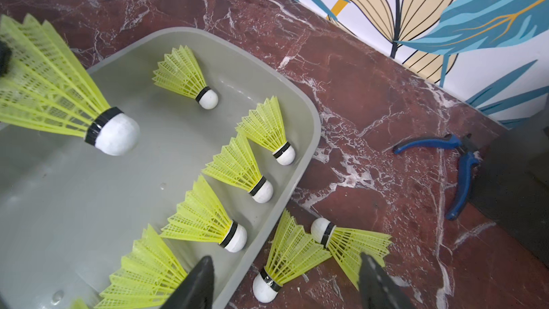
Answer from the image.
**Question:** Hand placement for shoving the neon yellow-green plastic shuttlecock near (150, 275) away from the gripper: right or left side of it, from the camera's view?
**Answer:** right

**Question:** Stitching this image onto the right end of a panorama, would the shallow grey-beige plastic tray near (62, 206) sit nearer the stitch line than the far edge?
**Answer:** yes

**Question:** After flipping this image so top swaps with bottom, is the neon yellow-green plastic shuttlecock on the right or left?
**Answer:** left

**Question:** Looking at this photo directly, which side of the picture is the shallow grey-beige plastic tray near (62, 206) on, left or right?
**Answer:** left

